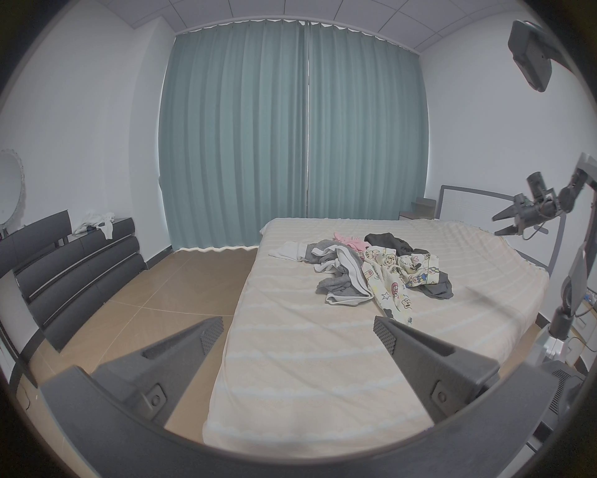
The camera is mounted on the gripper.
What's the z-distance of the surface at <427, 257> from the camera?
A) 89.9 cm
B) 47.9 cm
B
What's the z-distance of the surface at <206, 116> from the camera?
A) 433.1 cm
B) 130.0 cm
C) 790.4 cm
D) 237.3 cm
B
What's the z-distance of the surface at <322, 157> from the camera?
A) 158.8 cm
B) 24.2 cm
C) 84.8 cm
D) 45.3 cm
A
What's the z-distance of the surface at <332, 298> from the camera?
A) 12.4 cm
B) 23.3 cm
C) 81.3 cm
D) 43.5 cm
D
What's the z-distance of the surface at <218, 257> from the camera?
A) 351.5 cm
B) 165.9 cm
B
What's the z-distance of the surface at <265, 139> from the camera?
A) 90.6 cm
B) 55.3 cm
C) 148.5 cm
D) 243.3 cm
C
